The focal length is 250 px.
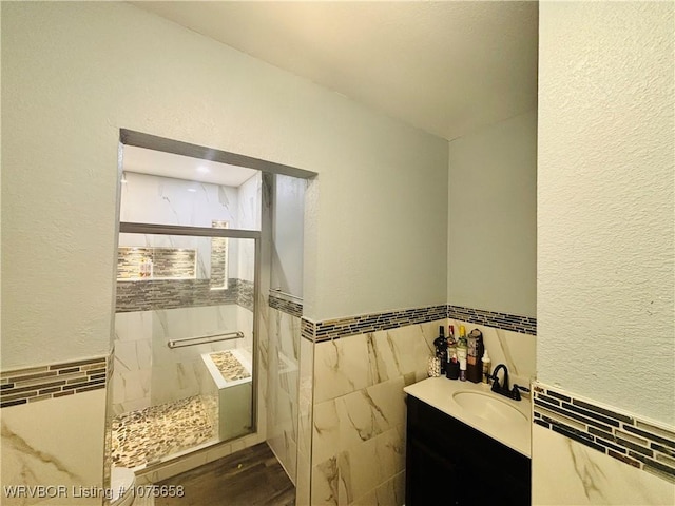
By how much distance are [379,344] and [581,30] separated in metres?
1.27

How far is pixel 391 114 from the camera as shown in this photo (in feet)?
4.49

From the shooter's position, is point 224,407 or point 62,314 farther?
point 224,407

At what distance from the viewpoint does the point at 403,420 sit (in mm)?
1405

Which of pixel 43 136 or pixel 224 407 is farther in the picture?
pixel 224 407

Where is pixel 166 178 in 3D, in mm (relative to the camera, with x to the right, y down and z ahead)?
(-1637, -710, 2398)

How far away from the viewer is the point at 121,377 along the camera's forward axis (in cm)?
212

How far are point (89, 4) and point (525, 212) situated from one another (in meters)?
1.85

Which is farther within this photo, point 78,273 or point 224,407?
point 224,407

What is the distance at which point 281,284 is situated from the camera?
5.89 feet

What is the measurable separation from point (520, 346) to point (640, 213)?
3.45ft

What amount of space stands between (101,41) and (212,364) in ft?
7.29

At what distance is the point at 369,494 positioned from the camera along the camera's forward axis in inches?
50.4

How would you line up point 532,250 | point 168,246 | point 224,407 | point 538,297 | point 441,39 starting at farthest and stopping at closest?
1. point 168,246
2. point 224,407
3. point 532,250
4. point 441,39
5. point 538,297

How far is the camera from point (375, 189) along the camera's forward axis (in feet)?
4.34

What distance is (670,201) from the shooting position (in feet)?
1.46

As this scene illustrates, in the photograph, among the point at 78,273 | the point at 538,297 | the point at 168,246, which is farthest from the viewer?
the point at 168,246

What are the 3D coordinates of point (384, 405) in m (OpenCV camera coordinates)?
(0.25, 0.81, 1.33)

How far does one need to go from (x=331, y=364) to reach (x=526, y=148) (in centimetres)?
146

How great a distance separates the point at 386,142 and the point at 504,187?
0.70 m

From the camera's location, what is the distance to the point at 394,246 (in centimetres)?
140

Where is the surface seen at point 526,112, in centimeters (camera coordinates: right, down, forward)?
(98, -73, 129)

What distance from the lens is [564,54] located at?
1.88 ft
